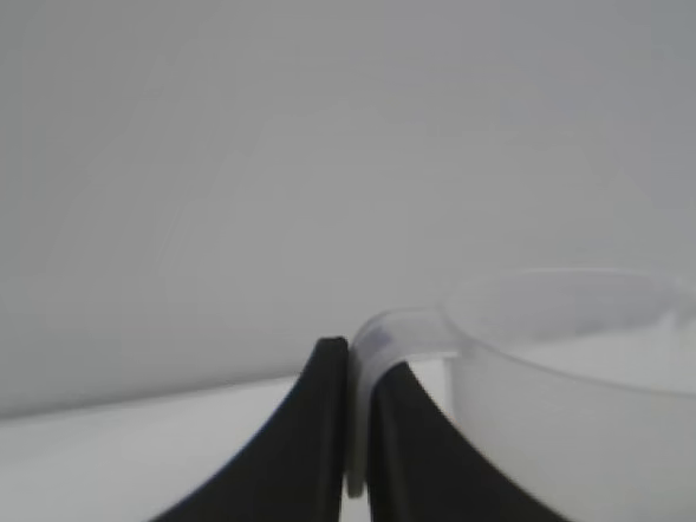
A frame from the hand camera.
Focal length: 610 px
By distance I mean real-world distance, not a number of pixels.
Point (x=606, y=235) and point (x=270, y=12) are 9.8 inches apart.
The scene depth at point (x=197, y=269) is 14.1 inches.
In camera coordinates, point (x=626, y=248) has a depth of 15.7 inches.
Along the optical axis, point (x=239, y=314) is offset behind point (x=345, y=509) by 3.3 inches.
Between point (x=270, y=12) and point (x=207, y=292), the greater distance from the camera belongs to point (x=207, y=292).
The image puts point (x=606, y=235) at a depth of 15.5 inches.
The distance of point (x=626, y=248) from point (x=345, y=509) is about 9.7 inches.
